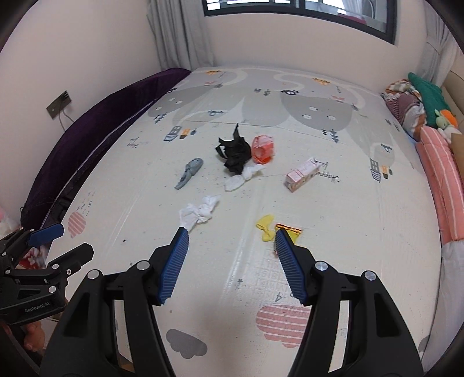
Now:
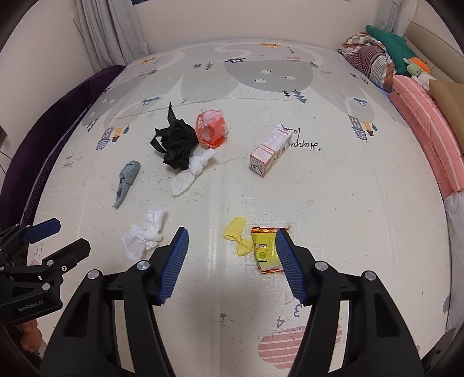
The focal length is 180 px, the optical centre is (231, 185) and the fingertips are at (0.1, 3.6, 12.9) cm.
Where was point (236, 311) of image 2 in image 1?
[249, 280]
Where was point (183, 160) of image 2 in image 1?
[239, 167]
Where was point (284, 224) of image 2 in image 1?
[298, 227]
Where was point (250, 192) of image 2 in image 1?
[280, 201]
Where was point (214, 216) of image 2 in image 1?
[252, 210]
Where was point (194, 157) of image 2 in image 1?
[247, 167]
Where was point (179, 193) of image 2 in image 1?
[230, 189]
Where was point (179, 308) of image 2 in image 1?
[209, 268]
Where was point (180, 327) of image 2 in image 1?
[204, 284]
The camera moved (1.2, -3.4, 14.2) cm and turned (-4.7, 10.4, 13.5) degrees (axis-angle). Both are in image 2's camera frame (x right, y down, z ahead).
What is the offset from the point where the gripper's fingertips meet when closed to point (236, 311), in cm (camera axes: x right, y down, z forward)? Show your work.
In image 1: (249, 280)
Lens distortion: too large to triangulate
Depth by eye ≈ 24.4 cm
Right of the camera ≈ 0.7 cm
Down from the camera ≈ 20.8 cm
From the fingertips = (right, down, depth) − fingertips = (0.7, 20.8, 24.4) − (0.1, 3.6, 12.9) = (0.6, 17.2, 11.5) cm
Between the fingers? no
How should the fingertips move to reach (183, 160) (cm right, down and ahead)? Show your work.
In image 1: (239, 167)
Lens distortion: too large to triangulate
Depth by eye ≈ 35.0 cm
Right of the camera ≈ -9.8 cm
Down from the camera ≈ -5.1 cm
From the fingertips = (right, down, depth) − fingertips = (-9.8, -5.1, 35.0) − (0.1, 3.6, 12.9) = (-9.9, -8.7, 22.1) cm
Between the fingers? no
